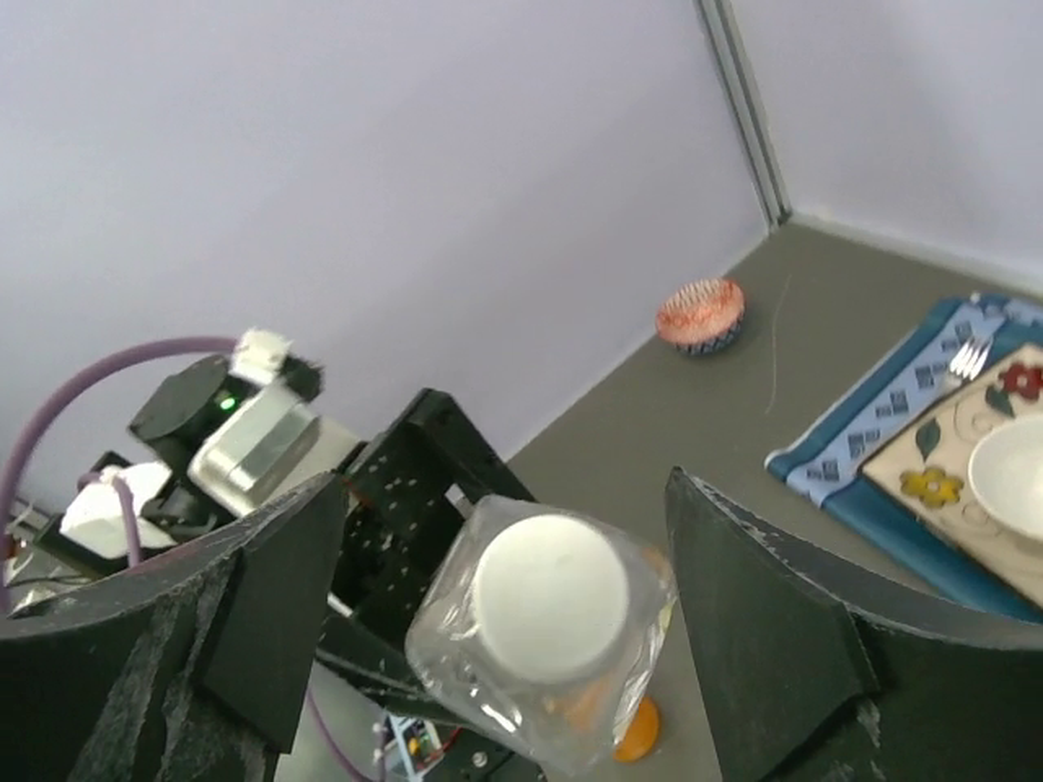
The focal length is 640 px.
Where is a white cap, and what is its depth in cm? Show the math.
Position in the image: (551, 587)
Opposite edges: (550, 515), (550, 683)
Span in the image = 683 - 515 = 168 px
Actual span ≈ 4.1 cm
Distance = focal length × actual span / span in the image = 640 × 4.1 / 168 = 15.6 cm
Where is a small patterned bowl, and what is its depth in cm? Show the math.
Position in the image: (701, 318)
Opposite edges: (657, 316), (742, 316)
Span in the image = 742 - 657 = 85 px
Actual span ≈ 11.2 cm
Distance = focal length × actual span / span in the image = 640 × 11.2 / 85 = 84.3 cm
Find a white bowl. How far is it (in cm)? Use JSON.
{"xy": [1004, 473], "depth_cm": 51.1}
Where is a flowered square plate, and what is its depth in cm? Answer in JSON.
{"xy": [921, 468], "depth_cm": 59.2}
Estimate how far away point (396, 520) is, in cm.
29.8
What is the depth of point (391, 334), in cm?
81.3
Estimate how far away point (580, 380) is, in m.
0.971
